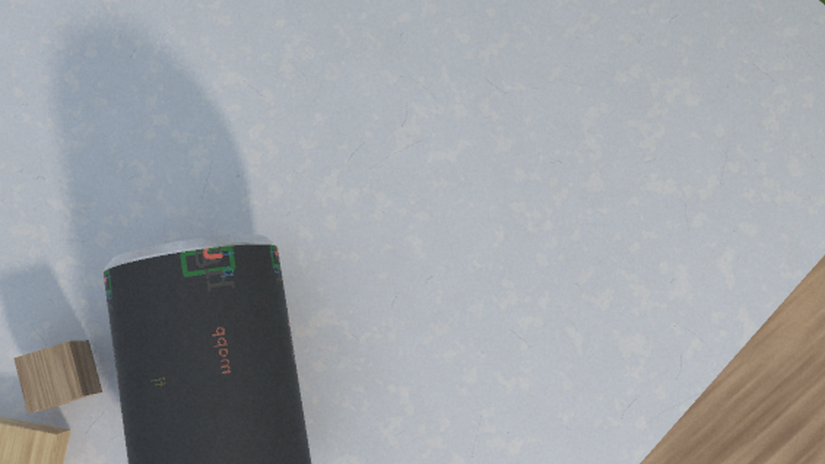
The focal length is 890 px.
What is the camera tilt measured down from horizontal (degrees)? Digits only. 84
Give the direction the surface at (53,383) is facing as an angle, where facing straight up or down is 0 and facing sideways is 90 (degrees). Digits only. 0
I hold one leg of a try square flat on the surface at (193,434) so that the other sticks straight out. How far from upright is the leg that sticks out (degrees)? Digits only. 2
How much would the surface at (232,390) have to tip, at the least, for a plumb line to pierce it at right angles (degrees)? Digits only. 26
